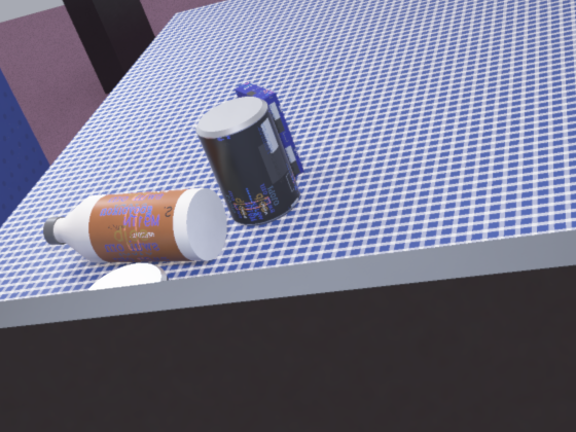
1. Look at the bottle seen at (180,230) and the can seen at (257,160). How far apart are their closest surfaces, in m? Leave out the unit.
0.009
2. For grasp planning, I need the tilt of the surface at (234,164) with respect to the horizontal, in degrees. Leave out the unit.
90
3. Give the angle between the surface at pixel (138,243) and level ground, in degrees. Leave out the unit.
82
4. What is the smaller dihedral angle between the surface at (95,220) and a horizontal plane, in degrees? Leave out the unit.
41
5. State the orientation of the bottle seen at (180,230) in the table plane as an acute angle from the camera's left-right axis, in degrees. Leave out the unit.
23
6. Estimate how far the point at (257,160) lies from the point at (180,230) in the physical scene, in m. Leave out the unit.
0.100
